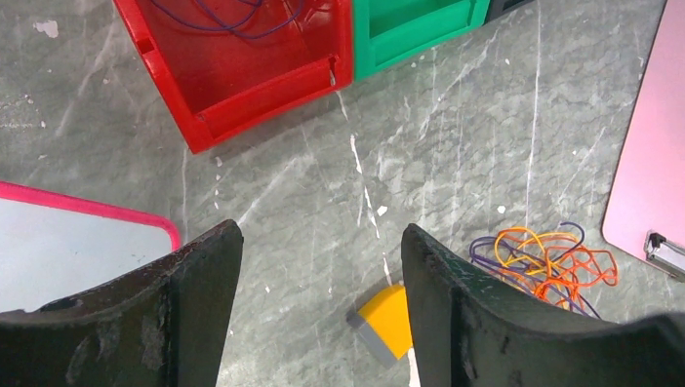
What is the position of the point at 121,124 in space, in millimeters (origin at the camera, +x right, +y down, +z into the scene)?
(-147, -46, 276)

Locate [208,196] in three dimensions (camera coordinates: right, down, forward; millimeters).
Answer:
(-94, 2, 294)

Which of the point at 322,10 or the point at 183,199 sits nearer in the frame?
the point at 322,10

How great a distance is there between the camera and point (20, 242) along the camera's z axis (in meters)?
0.167

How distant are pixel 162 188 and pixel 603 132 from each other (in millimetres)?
398

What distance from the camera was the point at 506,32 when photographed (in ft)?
1.218

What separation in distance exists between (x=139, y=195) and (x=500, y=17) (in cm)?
33.1

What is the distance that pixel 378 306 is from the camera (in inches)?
12.31

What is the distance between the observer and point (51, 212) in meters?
0.174

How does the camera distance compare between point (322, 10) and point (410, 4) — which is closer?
point (322, 10)

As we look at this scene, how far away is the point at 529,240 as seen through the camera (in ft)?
1.225

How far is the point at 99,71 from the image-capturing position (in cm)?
27.2

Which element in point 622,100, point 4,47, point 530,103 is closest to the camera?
point 4,47

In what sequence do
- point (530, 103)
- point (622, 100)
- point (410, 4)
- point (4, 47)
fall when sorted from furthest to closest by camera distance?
point (622, 100)
point (530, 103)
point (410, 4)
point (4, 47)

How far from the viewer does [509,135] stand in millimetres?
371

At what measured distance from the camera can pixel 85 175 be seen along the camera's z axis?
27.0 cm

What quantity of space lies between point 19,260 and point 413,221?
256mm

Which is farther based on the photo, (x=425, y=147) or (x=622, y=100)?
(x=622, y=100)

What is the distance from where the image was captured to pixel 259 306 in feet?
0.999

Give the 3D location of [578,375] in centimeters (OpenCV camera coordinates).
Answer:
(2.6, 2.0, 4.8)

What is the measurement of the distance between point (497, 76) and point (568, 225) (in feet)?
0.502

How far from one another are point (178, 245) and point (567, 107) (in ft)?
1.170

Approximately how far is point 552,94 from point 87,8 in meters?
0.382
